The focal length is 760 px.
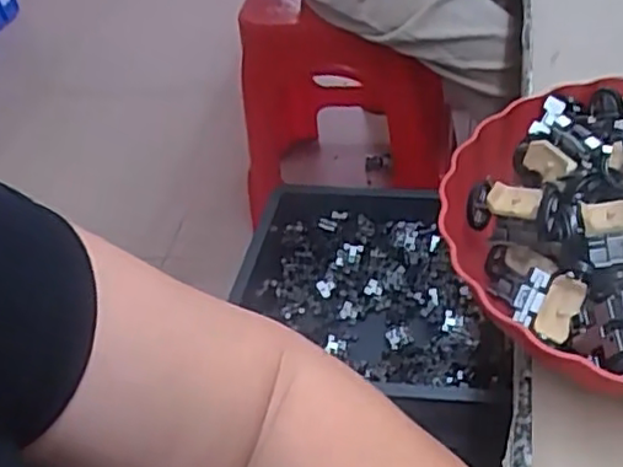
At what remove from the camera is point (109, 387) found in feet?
0.817

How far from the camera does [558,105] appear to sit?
1.509ft

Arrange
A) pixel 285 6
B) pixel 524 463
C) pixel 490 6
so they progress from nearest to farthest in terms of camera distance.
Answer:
pixel 524 463 < pixel 490 6 < pixel 285 6

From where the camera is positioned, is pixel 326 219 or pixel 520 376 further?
pixel 326 219

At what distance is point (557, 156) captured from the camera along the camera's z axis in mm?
403

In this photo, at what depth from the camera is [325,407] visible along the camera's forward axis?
0.290m

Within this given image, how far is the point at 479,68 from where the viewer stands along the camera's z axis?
1245 millimetres

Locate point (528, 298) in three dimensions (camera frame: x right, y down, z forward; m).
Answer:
(0.113, 0.033, 0.381)

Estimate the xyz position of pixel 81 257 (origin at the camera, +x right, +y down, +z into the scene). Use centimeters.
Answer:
(-7.3, 0.8, 25.6)

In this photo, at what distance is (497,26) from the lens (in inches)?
48.63

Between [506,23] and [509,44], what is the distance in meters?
0.113

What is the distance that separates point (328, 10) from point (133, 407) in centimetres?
123.2

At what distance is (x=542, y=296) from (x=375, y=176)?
1.605m

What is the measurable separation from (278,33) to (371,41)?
237mm

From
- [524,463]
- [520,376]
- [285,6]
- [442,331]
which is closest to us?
[524,463]

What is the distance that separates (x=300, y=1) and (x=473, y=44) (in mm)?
438

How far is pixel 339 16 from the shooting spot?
4.510 ft

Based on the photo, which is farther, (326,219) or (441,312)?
(326,219)

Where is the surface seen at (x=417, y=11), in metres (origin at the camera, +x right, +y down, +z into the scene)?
(0.173, -0.359, 1.226)

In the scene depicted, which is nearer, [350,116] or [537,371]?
[537,371]

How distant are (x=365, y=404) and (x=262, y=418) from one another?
1.56 inches

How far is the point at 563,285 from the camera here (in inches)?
14.39

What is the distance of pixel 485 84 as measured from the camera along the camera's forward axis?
4.220 feet
